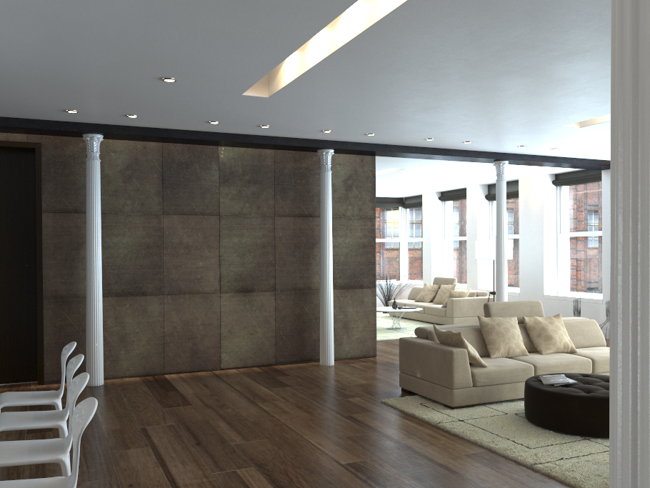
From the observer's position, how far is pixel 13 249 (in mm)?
7459

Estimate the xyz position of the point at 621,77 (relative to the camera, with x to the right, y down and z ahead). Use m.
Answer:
(0.24, -0.14, 0.52)

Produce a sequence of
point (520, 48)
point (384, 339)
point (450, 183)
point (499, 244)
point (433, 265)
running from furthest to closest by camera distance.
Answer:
1. point (433, 265)
2. point (450, 183)
3. point (384, 339)
4. point (499, 244)
5. point (520, 48)

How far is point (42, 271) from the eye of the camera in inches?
290

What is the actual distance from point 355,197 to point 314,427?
4217 mm

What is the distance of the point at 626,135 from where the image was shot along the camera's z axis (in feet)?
1.70

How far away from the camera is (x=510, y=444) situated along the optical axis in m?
4.89

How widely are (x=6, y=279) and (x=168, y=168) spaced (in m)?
2.28

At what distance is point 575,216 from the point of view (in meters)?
11.9

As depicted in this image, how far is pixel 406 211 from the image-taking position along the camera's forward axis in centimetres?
1747

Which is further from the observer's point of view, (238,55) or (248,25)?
(238,55)

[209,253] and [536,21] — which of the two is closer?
[536,21]

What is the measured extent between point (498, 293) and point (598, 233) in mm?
2944

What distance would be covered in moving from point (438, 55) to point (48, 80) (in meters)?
3.26

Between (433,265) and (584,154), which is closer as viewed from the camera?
(584,154)

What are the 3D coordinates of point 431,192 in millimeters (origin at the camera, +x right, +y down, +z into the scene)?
(2631, -1274, 15714)

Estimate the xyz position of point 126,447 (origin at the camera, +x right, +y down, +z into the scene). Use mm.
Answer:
(-1557, 1599, 4959)

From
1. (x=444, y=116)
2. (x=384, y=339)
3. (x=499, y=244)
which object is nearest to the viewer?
(x=444, y=116)

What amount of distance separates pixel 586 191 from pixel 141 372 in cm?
846

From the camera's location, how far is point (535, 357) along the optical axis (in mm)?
6669

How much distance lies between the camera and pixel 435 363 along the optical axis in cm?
622

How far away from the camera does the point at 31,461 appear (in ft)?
10.9

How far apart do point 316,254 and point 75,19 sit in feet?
17.0
